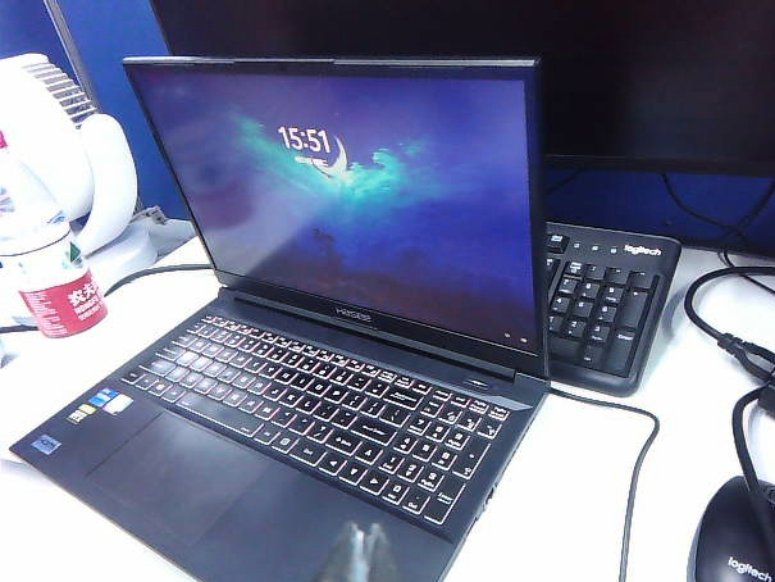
[request] In this wrist-cam shot, is the black laptop at column 309, row 423 right of the fingers? Return a boolean.
[reply] false
[request] Please report the left/right offset of the keyboard at column 598, row 304 from the gripper. Answer in cm.
[reply] right by 15.3
[request] From the fingertips, how far forward (along the gripper axis) is the keyboard at column 598, row 304? Answer in cm. Digits only.
[reply] 35.7
[request] I'd like the distance from the camera to the black laptop at column 309, row 423. Answer in cm. Digits only.
[reply] 44.4
